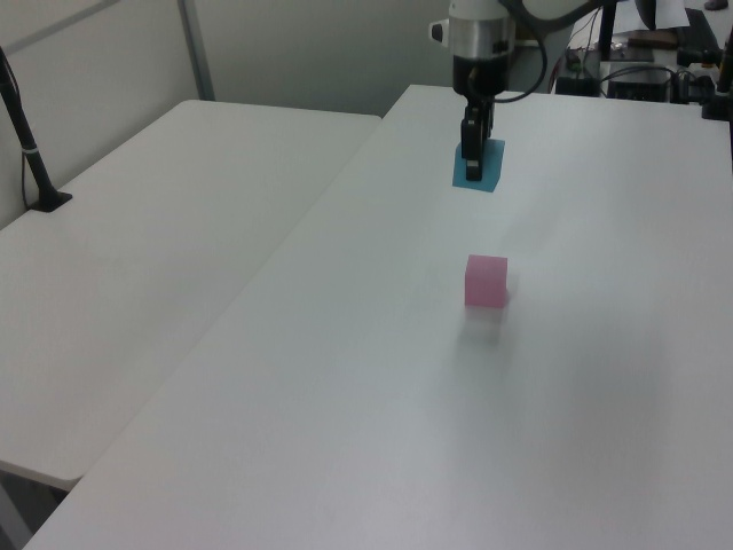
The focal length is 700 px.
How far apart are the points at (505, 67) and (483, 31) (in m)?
0.070
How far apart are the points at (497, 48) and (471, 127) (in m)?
0.106
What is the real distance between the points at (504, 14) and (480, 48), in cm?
5.0
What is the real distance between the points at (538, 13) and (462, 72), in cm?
17.2
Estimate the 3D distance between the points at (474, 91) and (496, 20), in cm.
9.6
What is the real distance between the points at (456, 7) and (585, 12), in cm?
18.1
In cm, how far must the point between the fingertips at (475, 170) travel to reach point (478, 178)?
3.4
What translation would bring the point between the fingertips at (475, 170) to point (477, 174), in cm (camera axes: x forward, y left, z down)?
-3.4, 0.4, 1.2
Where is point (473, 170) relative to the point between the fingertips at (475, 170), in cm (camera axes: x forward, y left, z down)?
-4.3, 1.0, 0.6
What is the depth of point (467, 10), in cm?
88.9
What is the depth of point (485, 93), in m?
0.945
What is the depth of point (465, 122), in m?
0.944
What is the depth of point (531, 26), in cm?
81.0
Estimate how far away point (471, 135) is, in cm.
95.9
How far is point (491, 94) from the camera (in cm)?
94.8
